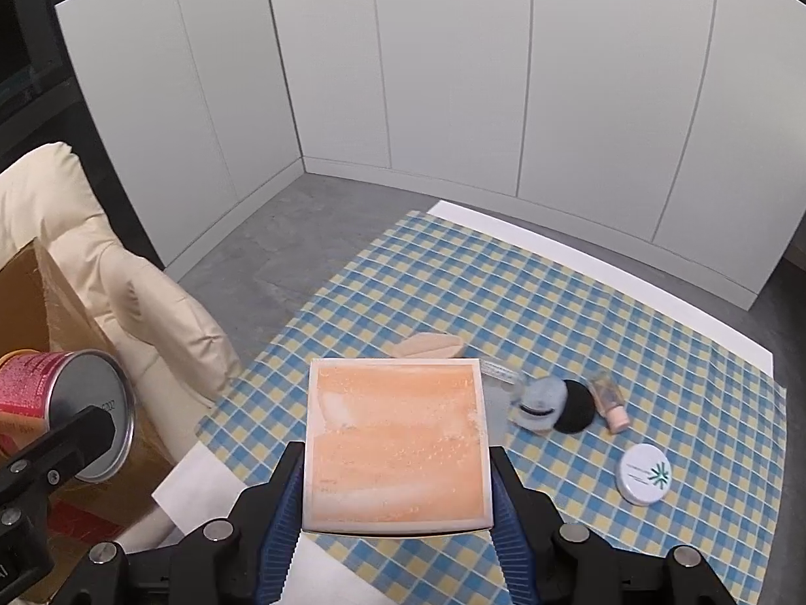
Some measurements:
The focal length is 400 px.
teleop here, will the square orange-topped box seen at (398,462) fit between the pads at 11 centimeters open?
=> yes
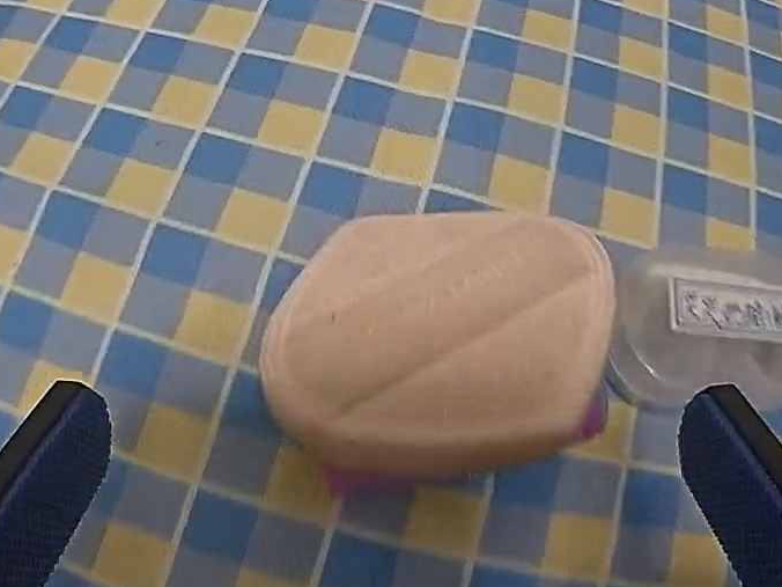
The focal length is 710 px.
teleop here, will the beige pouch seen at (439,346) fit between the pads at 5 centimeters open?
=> no
